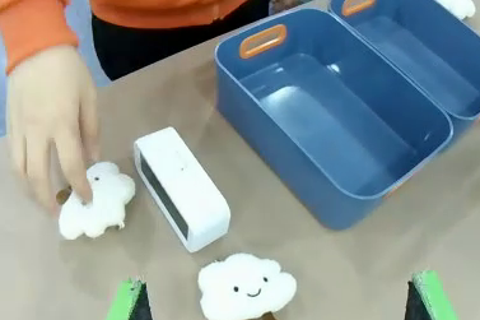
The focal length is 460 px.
What is the true length of the fluffy white plush at (245, 286), not its size in pixels?
9.6 cm
How wide should I open the fingers to get around the fluffy white plush at (245, 286)?
6.8 cm
How long is the white case at (191, 202) physically?
13.8 cm
Let me know the depth of the white case at (191, 202).
46.6 cm
